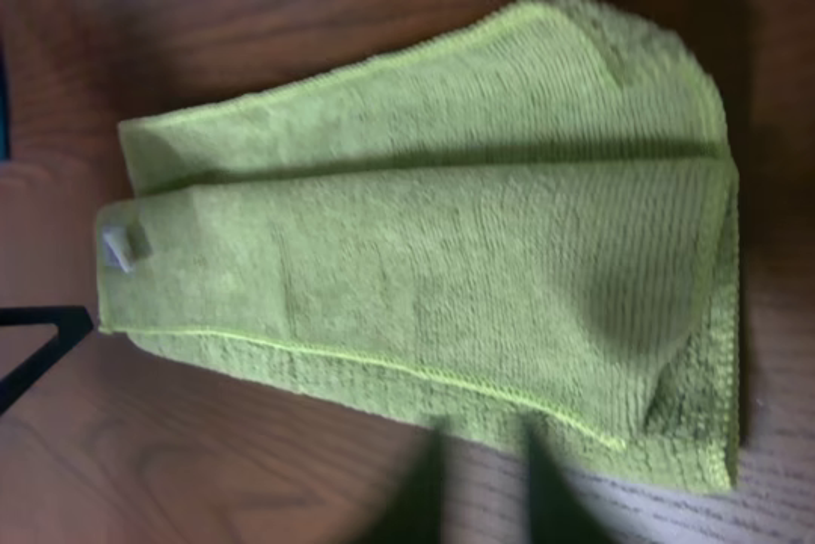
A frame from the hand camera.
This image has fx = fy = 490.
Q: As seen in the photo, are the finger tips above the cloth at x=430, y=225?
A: No.
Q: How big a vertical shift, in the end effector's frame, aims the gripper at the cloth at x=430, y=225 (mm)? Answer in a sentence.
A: It's 22 mm up.
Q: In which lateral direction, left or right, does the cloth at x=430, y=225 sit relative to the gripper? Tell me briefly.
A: Easy: left.
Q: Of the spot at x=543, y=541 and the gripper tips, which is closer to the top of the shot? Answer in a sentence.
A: The gripper tips are closer to the top edge than the spot at x=543, y=541.
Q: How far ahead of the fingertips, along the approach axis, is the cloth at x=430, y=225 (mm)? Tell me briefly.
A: 68 mm or so.
